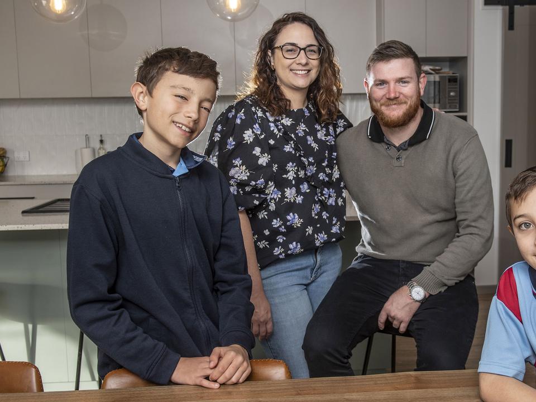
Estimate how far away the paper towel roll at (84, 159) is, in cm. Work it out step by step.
Endpoints: (80, 148), (80, 172)
Actual span ≈ 19.5 cm
Span in pixels = 172 - 148 = 24 px
Focal length ≈ 580 px
Depth = focal length * actual span / span in pixels = 580 * 19.5 / 24 = 471.2 cm
